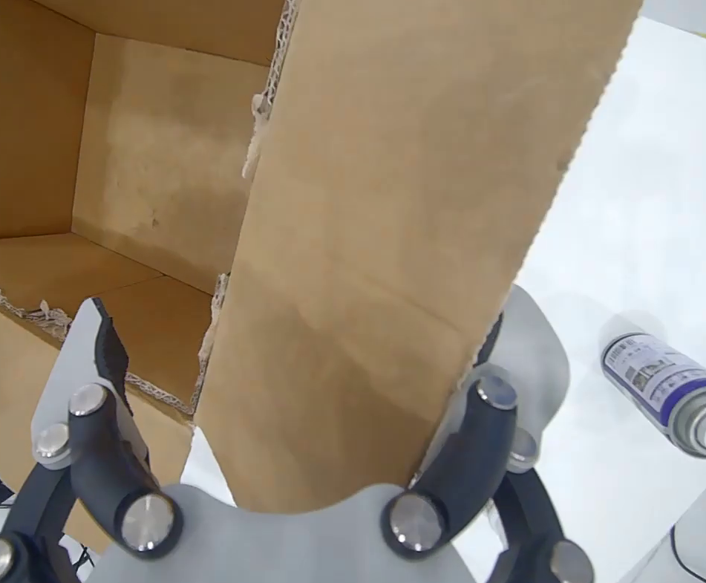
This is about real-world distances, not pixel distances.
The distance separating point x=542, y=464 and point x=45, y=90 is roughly 56 centimeters.
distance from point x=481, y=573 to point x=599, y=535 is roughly 11 centimeters
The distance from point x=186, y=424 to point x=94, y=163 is 32 centimeters.
